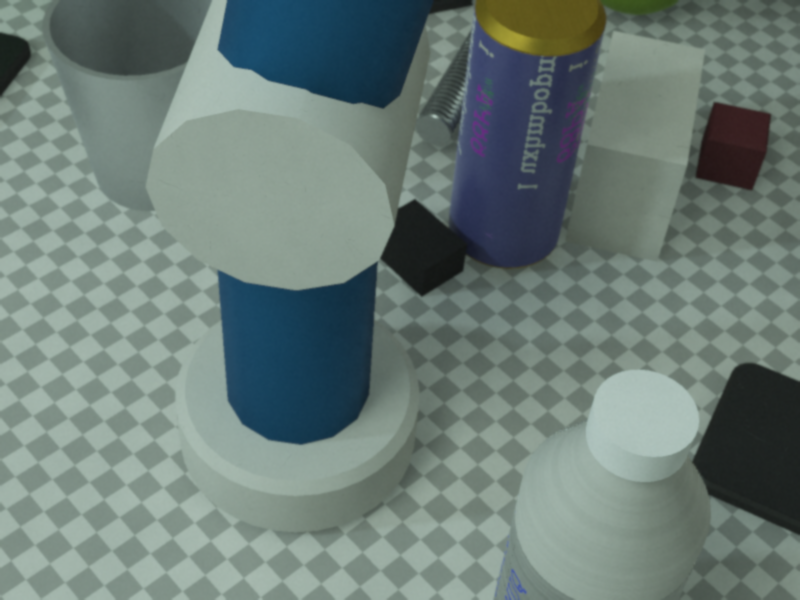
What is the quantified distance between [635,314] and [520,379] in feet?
0.22

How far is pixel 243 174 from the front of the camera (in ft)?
1.22

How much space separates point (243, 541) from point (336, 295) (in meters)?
0.13

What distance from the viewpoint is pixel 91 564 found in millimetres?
497

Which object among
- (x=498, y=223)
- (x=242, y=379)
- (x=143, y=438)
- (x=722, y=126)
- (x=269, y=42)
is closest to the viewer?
(x=269, y=42)

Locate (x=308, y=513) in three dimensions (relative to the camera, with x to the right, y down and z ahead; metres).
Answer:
(-0.035, 0.082, 0.496)

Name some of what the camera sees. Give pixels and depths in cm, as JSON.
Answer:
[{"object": "bottle", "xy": [611, 501], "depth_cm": 37.6}, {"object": "block", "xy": [637, 146], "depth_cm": 57.2}]

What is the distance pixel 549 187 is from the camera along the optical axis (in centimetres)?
56.4

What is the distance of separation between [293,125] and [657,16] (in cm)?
43.5

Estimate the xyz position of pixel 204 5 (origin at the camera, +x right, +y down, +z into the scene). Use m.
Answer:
(-0.088, -0.133, 0.586)

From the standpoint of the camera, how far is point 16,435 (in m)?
0.53

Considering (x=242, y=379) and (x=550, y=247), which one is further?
(x=550, y=247)

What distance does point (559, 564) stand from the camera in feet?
1.28

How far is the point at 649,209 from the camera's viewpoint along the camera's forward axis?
23.25 inches

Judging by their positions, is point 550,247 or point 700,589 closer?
point 700,589

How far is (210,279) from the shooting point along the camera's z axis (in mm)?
592

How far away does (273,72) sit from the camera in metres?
0.36

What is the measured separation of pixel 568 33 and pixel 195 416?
0.681ft
